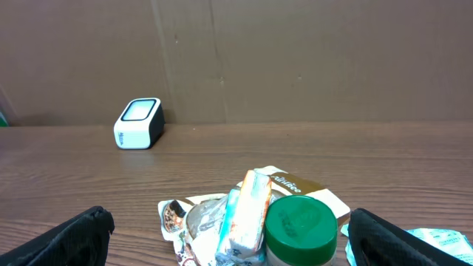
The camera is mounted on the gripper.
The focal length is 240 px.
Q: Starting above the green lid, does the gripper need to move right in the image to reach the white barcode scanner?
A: No
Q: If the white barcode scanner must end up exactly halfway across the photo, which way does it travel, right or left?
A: Right
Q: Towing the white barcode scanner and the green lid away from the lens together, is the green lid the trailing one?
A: Yes
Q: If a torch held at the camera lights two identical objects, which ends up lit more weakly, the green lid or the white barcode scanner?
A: The white barcode scanner
